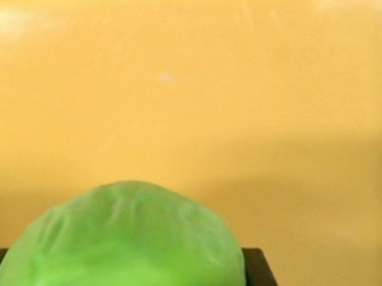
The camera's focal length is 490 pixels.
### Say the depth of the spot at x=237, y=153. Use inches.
8.8in.

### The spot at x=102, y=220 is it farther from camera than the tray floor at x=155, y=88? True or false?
False.

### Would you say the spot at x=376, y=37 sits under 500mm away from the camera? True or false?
True.

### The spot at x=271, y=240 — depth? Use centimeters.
23.0cm.

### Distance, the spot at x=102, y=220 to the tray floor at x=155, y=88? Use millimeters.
107mm.

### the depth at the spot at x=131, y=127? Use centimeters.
21.9cm.

